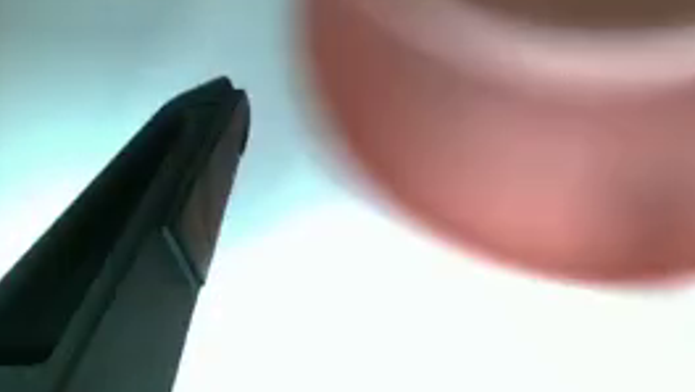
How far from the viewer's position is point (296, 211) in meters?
0.217

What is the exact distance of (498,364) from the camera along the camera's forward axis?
0.189m

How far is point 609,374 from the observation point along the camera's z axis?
179mm

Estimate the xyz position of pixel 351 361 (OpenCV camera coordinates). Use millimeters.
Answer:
(2, 38, 203)

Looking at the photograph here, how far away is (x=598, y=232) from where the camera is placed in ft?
0.607

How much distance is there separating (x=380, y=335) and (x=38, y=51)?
0.433 feet

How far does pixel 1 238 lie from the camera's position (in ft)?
0.819

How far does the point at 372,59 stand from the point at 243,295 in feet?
0.218

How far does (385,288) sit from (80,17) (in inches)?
4.81

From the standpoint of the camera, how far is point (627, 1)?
206 millimetres

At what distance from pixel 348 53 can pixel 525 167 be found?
0.057 meters

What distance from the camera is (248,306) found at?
21.7cm

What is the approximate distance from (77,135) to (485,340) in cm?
12.6

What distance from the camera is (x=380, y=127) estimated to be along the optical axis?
0.214 metres

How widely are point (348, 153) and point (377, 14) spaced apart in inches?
1.63

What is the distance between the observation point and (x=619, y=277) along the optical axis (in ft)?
0.589

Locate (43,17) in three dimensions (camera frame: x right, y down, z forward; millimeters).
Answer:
(-84, -51, 261)

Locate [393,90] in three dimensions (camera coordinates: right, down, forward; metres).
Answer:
(0.012, -0.026, 0.218)
